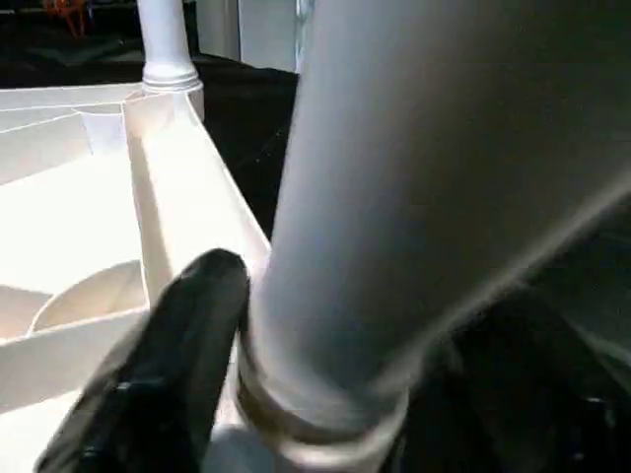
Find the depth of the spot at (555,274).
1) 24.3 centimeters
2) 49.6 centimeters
1)
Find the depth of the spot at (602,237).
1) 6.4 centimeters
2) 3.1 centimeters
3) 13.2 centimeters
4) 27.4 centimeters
4)
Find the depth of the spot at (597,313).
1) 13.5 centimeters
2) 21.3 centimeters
2)
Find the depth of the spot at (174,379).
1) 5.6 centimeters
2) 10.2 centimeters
1)
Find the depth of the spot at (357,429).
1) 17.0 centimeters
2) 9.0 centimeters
2)
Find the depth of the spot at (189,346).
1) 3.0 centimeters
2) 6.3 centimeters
2)
